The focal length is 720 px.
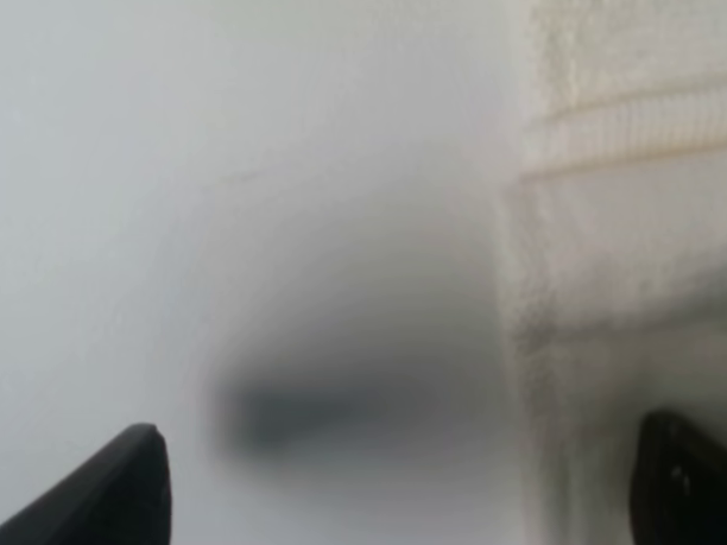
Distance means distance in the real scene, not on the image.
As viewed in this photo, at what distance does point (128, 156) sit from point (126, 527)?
0.06m

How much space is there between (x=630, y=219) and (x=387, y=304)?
0.134 feet

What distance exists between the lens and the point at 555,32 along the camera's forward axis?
10.3cm

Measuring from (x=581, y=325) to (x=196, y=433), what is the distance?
7.3 centimetres

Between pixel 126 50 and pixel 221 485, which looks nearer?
pixel 126 50

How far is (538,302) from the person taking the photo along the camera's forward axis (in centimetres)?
11.9

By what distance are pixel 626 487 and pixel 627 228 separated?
4.7 cm

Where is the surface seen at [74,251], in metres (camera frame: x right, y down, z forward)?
(-0.049, -0.004, 0.124)

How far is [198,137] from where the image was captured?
11.4 centimetres

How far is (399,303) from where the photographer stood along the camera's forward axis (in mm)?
122

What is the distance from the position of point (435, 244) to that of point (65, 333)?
0.07 metres

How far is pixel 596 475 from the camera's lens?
0.418ft

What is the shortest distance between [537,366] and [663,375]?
0.067 ft

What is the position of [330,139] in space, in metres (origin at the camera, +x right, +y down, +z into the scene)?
(-0.005, -0.021, 0.112)

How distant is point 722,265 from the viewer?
11.2 centimetres

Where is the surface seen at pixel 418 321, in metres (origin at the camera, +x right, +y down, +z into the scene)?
(0.009, 0.008, 0.123)

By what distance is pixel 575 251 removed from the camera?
0.376 ft

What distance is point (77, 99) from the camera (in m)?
0.11

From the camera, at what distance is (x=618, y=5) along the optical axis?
0.330 feet

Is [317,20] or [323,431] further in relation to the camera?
[323,431]
